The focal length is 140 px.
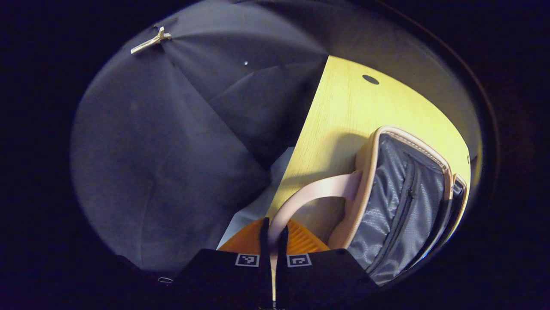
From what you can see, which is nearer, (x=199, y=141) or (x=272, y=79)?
(x=199, y=141)

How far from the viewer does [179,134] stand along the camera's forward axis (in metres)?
0.25

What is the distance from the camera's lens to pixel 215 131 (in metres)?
0.32

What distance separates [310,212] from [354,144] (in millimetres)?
142

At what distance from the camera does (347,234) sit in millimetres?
96

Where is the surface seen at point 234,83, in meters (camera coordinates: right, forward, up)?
(-0.113, 0.323, 0.238)

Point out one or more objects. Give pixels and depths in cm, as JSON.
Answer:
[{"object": "suitcase handle", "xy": [309, 196], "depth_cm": 12.5}]

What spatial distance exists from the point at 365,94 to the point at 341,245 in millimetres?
349

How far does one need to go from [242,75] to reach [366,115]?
1.141 feet

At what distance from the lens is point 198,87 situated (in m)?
0.25

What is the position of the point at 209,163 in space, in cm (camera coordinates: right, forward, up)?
(-17.1, 33.3, -1.8)

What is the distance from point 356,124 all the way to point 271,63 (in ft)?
1.13

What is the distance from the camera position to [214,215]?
36.4 centimetres

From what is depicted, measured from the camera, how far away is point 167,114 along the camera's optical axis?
8.30 inches

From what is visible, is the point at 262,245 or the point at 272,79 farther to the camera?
the point at 272,79

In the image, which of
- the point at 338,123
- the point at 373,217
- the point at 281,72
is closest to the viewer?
the point at 373,217

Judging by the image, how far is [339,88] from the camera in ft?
0.85

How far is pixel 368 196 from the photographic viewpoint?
4.08 inches
